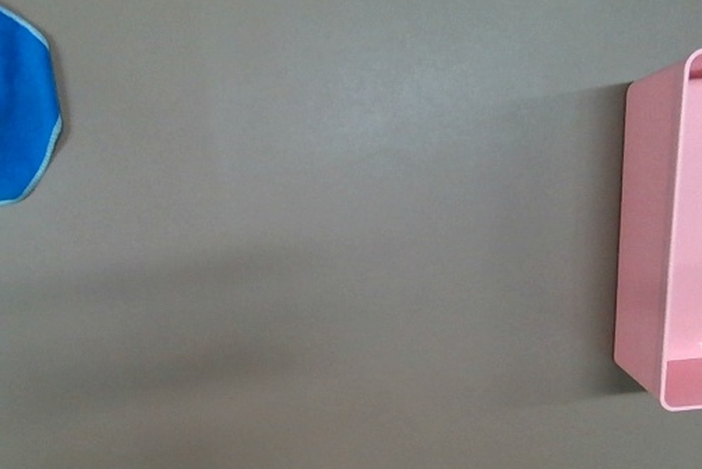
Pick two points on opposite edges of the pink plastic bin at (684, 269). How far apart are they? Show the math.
Actual span ≈ 31.3 cm
Edge pixels: (683, 63), (683, 409)
Span in the image = 409 - 63 = 346 px
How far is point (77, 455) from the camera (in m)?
0.646
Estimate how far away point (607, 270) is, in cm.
58.3
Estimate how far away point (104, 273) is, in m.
0.589
